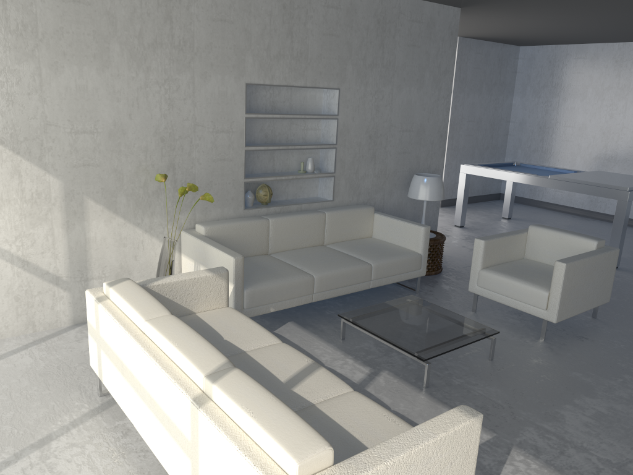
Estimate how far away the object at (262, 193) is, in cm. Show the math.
Edge pixels: (263, 183), (263, 205)
Actual span ~ 18.1 cm
Span in the image = 205 - 183 = 22 px
Focal length ~ 550 px
Distance = focal length * actual span / span in the image = 550 * 18.1 / 22 = 452.5 cm
